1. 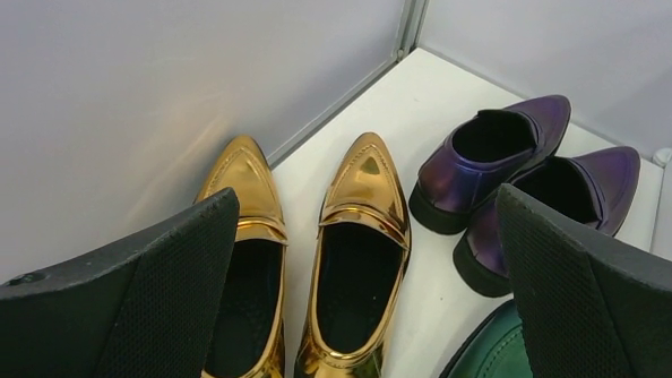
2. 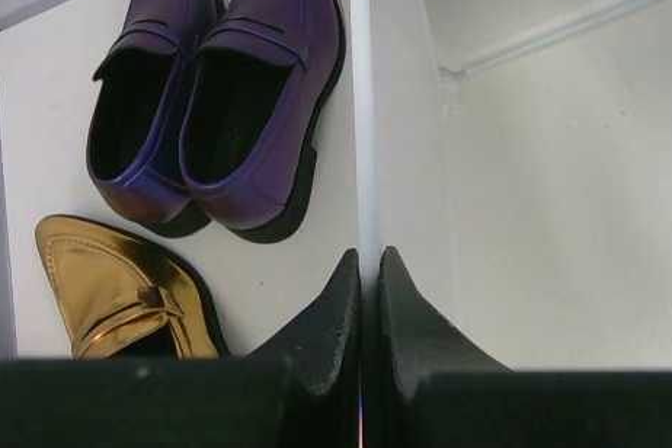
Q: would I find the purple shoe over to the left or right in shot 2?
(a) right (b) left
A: (b)
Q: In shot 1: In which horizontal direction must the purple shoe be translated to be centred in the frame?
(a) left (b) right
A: (a)
